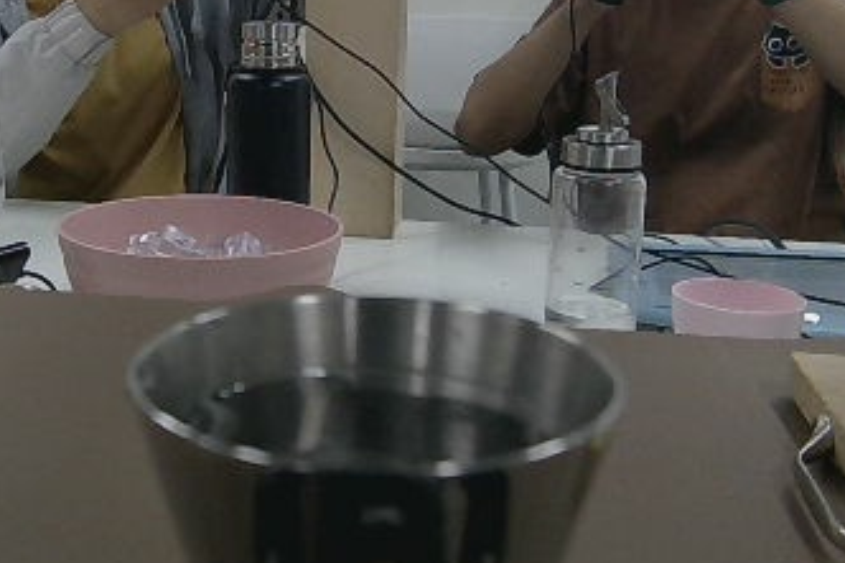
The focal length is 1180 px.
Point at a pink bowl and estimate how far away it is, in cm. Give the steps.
Pixel: (92, 268)
Edge pixels: (59, 247), (339, 247)
Size in the image = 339 − 59 = 280 px
True size ≈ 18.0 cm
Depth = focal length × true size ÷ size in the image = 1180 × 18.0 ÷ 280 = 75.9 cm
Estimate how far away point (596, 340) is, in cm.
55.4
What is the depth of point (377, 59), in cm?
117.8
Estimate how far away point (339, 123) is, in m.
1.187
